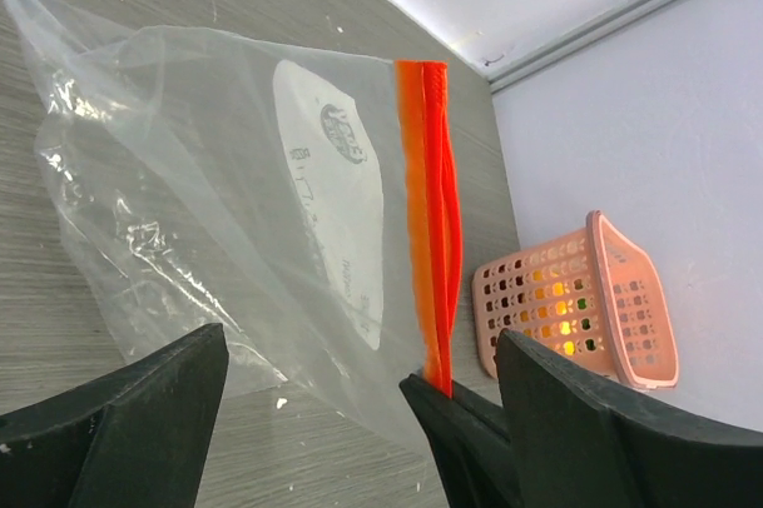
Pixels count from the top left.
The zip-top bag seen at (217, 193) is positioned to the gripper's left.
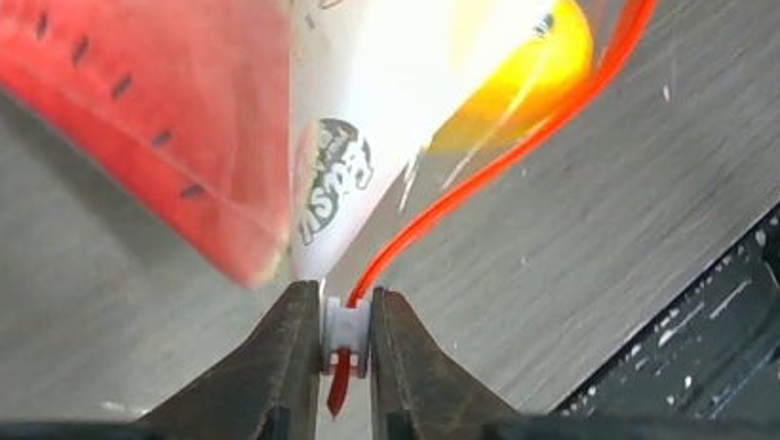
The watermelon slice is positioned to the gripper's left.
